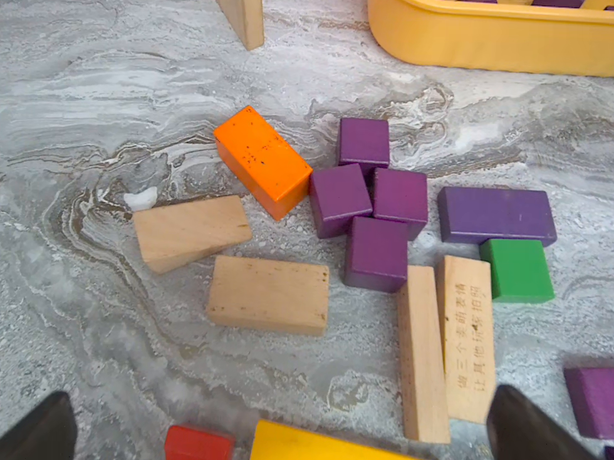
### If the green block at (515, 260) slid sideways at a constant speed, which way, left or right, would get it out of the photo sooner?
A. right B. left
A. right

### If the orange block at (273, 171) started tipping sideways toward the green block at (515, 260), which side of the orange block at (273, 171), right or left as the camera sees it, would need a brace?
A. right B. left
A. right

